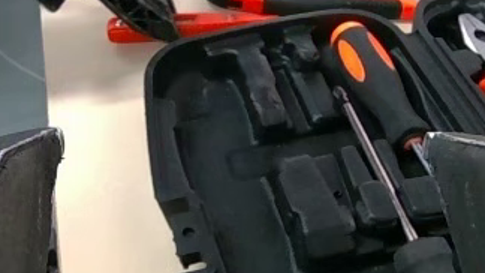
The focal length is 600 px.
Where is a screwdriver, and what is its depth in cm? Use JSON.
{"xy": [373, 81], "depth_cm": 28.6}
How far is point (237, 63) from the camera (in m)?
0.311
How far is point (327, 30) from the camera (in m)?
0.326
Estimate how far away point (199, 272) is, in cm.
22.2
